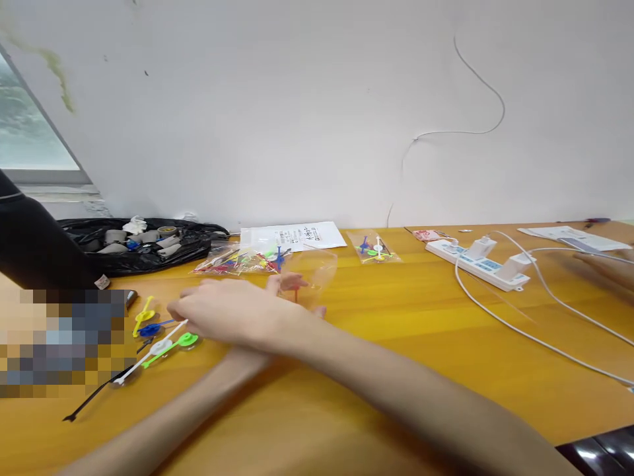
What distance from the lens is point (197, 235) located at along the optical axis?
535 mm

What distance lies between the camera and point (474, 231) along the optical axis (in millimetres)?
702

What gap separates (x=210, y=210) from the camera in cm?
60.9

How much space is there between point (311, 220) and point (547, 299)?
595 millimetres

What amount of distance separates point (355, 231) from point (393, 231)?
158mm

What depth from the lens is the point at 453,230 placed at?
71.6 cm

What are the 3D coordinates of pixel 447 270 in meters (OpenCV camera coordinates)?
(0.298, 0.097, 0.459)

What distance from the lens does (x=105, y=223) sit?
0.54 metres

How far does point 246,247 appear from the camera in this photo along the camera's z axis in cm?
52.5

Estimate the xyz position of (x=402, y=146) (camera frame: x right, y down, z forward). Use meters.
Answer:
(0.227, -0.322, 0.534)

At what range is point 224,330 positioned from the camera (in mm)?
188

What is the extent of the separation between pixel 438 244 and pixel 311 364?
51.3 cm

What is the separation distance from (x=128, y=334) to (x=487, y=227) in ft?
3.27

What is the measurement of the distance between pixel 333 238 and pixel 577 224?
103.1 cm

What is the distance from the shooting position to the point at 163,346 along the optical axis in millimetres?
287

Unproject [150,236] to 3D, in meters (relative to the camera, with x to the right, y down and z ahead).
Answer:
(-0.417, -0.007, 0.549)

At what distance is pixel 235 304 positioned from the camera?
8.00 inches
